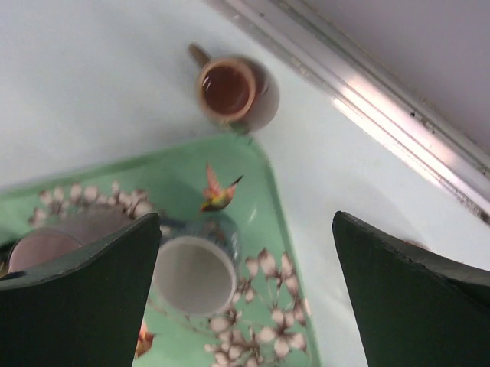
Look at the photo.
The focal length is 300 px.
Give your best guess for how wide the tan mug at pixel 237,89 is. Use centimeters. 5.0
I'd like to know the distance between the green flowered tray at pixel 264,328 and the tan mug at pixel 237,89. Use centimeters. 26.2
